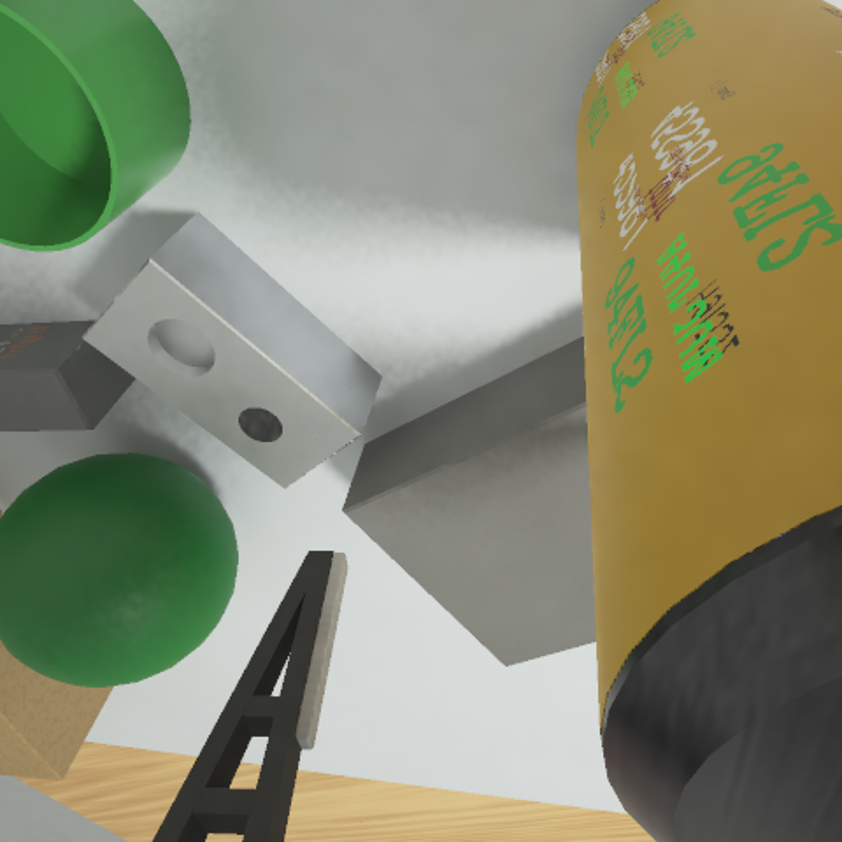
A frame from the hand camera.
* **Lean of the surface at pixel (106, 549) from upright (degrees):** 26
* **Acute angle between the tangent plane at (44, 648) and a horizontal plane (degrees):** 11
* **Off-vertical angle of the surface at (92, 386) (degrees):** 0
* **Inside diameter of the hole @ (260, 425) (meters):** 0.01
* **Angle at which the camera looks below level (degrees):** 50
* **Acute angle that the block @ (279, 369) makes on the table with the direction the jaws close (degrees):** 47
